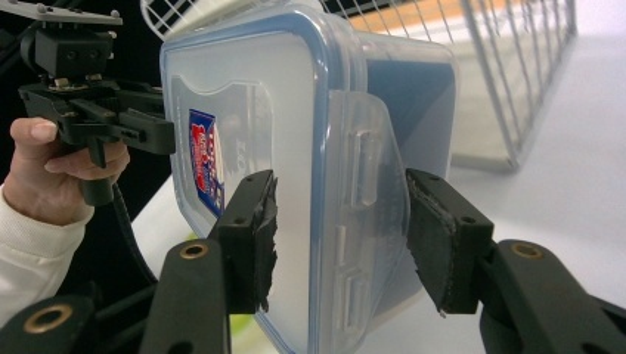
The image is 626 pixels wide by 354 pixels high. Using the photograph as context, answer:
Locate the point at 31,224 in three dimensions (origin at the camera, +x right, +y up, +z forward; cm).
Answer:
(-26.8, -4.6, 30.4)

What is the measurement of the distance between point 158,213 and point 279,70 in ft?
1.90

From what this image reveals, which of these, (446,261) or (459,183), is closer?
(446,261)

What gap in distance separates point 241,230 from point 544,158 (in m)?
0.27

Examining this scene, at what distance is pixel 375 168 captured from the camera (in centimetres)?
9.2

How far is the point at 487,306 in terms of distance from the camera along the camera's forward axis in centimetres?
6.9

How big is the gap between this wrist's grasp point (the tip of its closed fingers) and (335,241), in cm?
2.4

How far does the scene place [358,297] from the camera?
0.10m

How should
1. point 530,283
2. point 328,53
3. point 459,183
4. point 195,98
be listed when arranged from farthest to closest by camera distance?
point 459,183 > point 195,98 > point 328,53 > point 530,283

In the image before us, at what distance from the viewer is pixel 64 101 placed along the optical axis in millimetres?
226

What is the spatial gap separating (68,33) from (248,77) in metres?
0.21

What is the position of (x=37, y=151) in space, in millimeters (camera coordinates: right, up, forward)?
(-225, 21, 261)

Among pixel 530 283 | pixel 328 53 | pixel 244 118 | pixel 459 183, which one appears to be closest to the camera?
pixel 530 283

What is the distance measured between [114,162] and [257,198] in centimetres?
26.6

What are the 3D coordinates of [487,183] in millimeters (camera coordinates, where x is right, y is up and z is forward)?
(148, -6, 270)

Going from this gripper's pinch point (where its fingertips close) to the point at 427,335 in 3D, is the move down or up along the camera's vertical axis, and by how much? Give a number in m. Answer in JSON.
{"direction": "down", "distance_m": 0.108}

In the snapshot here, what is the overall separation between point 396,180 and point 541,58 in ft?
0.95

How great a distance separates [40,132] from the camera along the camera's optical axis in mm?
226

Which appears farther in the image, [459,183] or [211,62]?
[459,183]

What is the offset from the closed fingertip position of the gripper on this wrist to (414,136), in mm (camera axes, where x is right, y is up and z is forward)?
(29, 21, 6)

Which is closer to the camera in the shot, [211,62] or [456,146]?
[211,62]

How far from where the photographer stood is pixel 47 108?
22.4 cm

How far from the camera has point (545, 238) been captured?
8.78 inches

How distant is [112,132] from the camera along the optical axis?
0.22 metres

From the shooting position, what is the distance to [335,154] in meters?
0.09

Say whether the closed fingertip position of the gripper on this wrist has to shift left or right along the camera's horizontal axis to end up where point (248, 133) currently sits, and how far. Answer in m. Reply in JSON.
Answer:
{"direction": "left", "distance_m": 0.039}
